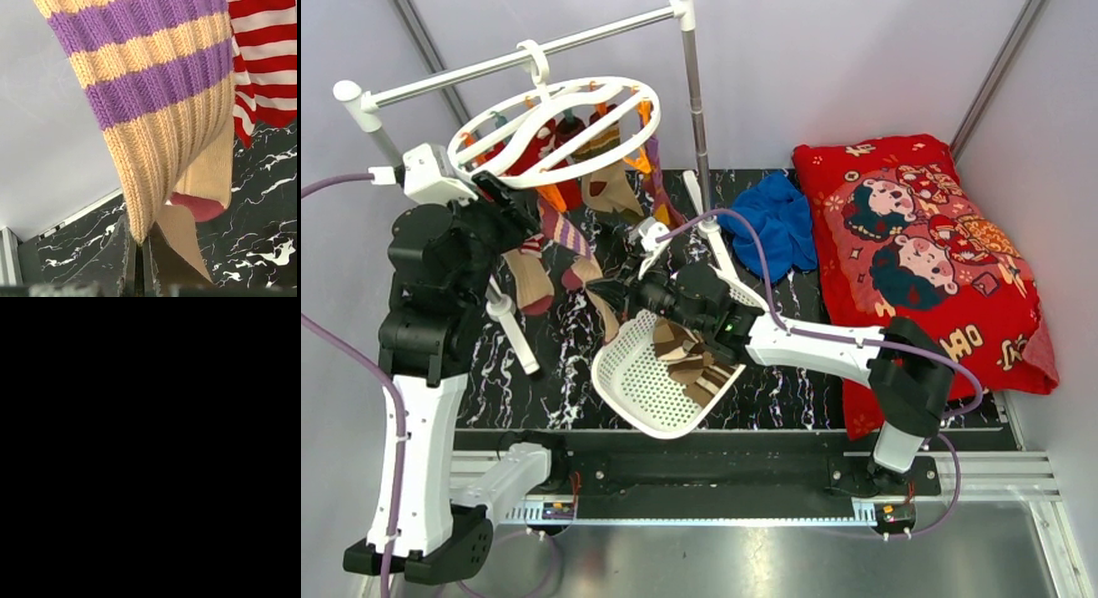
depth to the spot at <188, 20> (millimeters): 108
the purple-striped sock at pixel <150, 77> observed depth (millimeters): 98
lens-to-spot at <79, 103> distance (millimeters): 549
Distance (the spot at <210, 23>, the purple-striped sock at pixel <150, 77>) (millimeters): 33
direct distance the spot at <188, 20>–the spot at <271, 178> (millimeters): 442
